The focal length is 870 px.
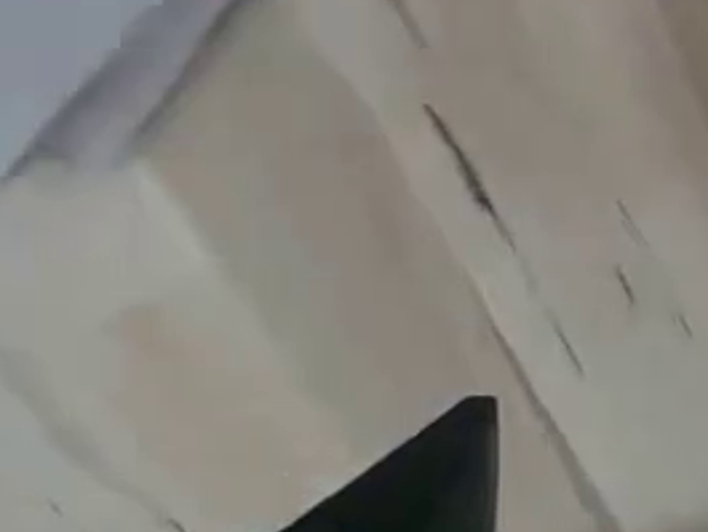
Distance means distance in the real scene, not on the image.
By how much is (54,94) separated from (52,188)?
0.061ft

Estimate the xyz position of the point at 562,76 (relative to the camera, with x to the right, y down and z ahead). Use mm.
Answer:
(41, -37, 166)

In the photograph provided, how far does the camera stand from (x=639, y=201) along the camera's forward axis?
171mm

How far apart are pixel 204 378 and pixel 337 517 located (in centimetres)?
12.8

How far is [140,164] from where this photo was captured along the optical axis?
18.4 cm

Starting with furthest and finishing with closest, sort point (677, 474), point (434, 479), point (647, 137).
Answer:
point (677, 474) → point (647, 137) → point (434, 479)

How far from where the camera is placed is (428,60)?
0.555 ft

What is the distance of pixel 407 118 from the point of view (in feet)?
0.568

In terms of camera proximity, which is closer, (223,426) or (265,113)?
(265,113)

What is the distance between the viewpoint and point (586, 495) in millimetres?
194

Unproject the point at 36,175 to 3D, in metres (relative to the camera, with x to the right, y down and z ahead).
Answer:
(-0.060, -0.018, 0.188)

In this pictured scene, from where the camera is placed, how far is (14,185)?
7.46 inches

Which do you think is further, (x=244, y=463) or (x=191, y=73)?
(x=244, y=463)

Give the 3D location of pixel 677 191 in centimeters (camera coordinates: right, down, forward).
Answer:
(6.6, -1.6, 16.9)

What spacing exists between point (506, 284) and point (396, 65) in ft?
0.163

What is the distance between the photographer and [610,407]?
0.187 meters

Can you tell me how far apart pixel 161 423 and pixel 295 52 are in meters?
0.086

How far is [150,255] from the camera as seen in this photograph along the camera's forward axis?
0.625 ft

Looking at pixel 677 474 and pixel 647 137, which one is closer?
pixel 647 137

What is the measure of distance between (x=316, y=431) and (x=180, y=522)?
4.0 cm

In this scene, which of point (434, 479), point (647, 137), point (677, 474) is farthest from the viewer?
point (677, 474)

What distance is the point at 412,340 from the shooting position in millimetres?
188

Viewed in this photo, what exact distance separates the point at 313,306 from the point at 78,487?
0.229 ft
